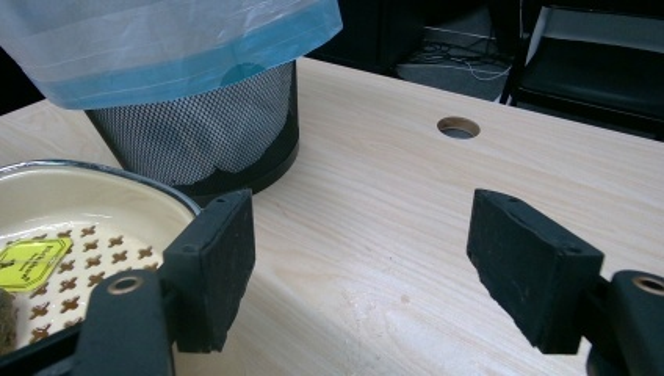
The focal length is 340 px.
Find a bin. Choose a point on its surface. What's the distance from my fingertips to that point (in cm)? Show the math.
Where the fingertips would meet: at (358, 207), depth ≈ 11.2 cm
Bin: at (212, 137), depth ≈ 29.5 cm
Forward = object depth - fingertip depth = 29.5 - 11.2 = 18.3 cm
Right of the fingertips ≈ -11.2 cm
Down from the fingertips ≈ -5.0 cm
Total distance = sqrt(forward^2 + right^2 + down^2) = sqrt(18.3^2 + (-11.2)^2 + (-5.0)^2) = 22.0 cm
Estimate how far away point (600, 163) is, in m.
0.348
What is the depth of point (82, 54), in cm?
20.0
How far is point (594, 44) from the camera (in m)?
1.093
